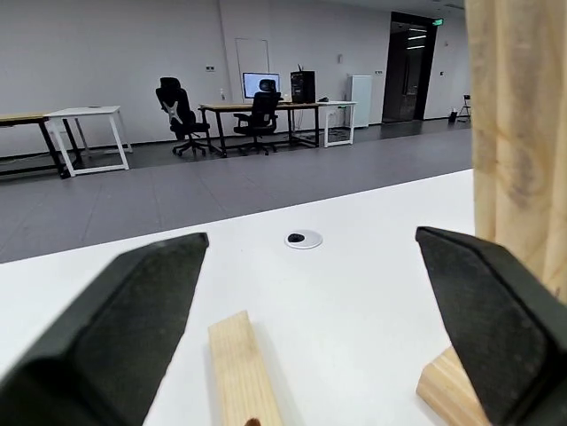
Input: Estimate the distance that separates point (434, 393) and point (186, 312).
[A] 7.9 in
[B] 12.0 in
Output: [A] 7.9 in
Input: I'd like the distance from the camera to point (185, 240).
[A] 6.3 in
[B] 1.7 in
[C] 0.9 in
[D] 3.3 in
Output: [D] 3.3 in
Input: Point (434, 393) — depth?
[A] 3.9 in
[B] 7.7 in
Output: [B] 7.7 in
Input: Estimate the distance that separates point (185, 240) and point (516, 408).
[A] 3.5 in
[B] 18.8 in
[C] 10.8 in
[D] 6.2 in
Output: [A] 3.5 in
